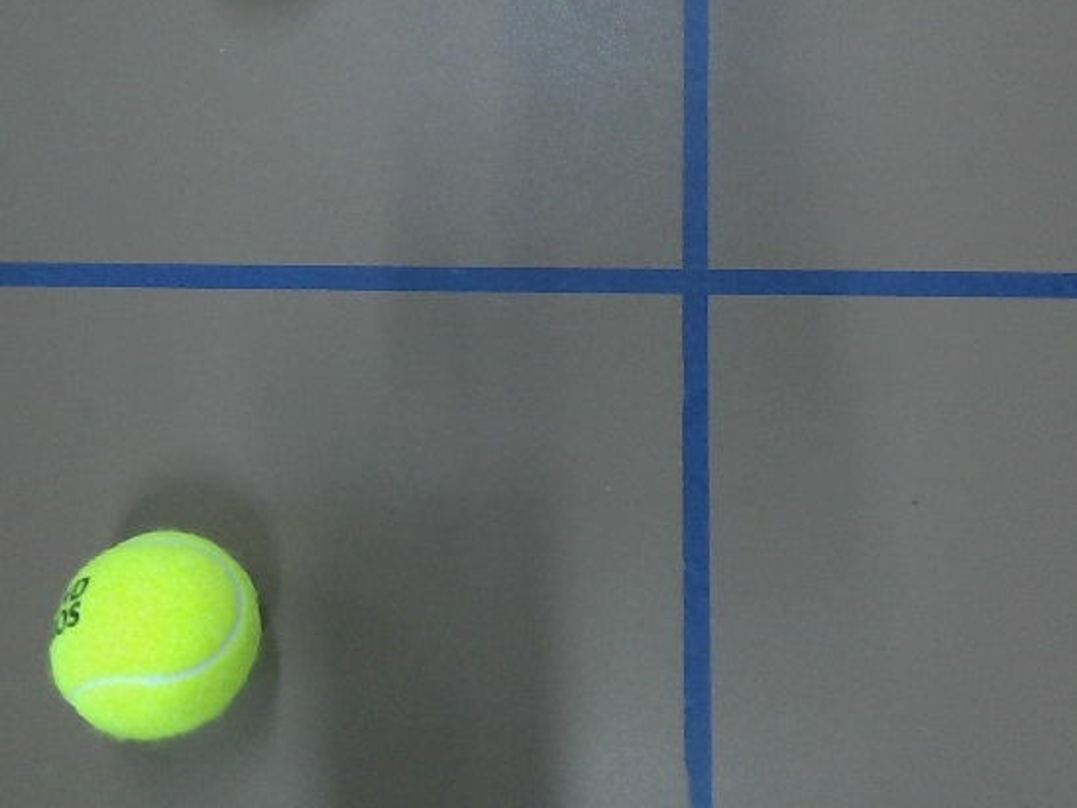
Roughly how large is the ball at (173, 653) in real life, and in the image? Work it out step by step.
True span: about 6.8 cm
Endpoints: (85, 565), (227, 706)
Apparent span = sqrt((227 - 85)^2 + (706 - 565)^2) = 200 px
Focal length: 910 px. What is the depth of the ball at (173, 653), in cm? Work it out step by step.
Depth = focal length * true span / apparent span = 910 * 6.8 / 200 = 30.9 cm
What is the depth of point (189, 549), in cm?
31.7
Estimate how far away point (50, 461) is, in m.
0.369
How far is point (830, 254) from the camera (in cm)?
35.8
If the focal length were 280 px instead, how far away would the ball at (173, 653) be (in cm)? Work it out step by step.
Depth = focal length * true span / apparent span = 280 * 6.8 / 200 = 9.5 cm
